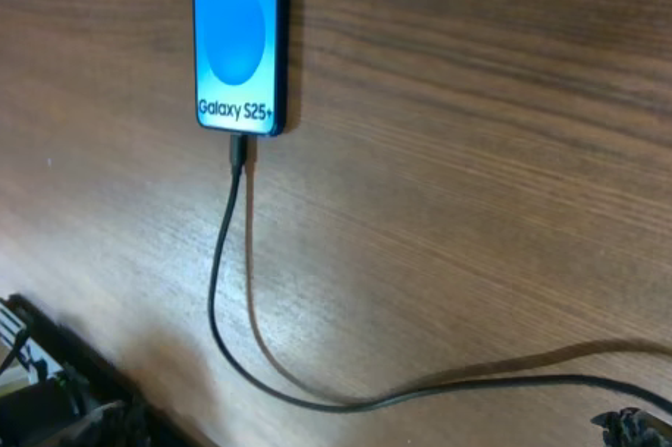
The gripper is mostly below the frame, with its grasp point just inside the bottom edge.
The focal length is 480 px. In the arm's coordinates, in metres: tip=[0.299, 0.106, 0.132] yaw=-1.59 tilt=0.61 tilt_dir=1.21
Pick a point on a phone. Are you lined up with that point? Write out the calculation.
Phone: at (242, 21)
Where the gripper would land if it went straight down: (546, 275)
Error right in the picture ~ -0.176 m
Error up in the picture ~ 0.125 m
Picture right, in the arm's axes = (cos(yaw), sin(yaw)) = (cos(-1.59), sin(-1.59)) = (-0.019, -1.000)
Picture up, in the arm's axes = (-sin(yaw), cos(yaw)) = (1.000, -0.019)
Move = error right * picture right + error up * picture up = -0.176 * (-0.019, -1.000) + 0.125 * (1.000, -0.019) = (0.128, 0.174) m
Target = tip + move = (0.299, 0.106) + (0.128, 0.174) = (0.427, 0.280) m
Distance to move = sqrt(0.128**2 + 0.174**2) = 0.216 m
Lined up (within 0.02 m)? 0.216 >= 0.02, so no
